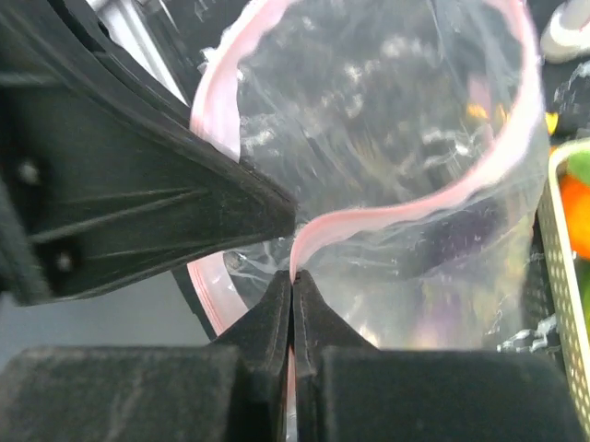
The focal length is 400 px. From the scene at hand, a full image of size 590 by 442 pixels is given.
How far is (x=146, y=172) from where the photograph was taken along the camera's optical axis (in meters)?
0.11

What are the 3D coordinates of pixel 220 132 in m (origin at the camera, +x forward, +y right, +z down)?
(0.121, -0.022, -0.027)

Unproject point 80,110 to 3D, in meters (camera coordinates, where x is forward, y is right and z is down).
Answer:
(0.095, -0.051, -0.026)

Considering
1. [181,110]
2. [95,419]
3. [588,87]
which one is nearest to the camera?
[95,419]

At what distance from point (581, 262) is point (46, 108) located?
41.3 centimetres

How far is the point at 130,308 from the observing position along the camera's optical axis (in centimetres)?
51.9

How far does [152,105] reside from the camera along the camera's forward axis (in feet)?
0.37

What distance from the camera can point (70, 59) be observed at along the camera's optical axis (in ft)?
0.28

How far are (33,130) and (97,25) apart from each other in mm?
37

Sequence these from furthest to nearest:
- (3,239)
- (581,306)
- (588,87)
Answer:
(588,87)
(581,306)
(3,239)

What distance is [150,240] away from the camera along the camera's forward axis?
0.12 m

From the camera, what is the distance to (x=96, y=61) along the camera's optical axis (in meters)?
0.10

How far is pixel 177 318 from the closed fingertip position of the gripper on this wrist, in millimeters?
391

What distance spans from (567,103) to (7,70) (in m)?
0.45

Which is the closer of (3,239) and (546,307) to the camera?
(3,239)

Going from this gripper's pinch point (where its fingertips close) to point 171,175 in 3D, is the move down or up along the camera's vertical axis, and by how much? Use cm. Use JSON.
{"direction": "up", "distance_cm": 3.4}

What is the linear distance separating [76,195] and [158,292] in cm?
42.7

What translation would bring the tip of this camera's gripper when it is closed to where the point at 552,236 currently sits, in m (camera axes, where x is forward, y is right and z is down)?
(0.182, 0.217, -0.008)

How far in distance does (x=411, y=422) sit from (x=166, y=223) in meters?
0.11

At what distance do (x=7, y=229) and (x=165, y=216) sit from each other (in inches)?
1.55

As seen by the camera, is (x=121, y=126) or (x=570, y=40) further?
(x=570, y=40)

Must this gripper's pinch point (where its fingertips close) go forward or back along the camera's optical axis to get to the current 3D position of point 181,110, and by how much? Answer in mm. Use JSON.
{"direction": "back", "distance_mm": 30}

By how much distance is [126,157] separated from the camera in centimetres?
10.6

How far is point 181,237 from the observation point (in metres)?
0.13

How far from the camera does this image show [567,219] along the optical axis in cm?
32.1

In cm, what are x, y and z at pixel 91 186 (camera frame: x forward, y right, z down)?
(10.8, -5.5, -0.9)

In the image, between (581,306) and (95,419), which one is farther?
(581,306)
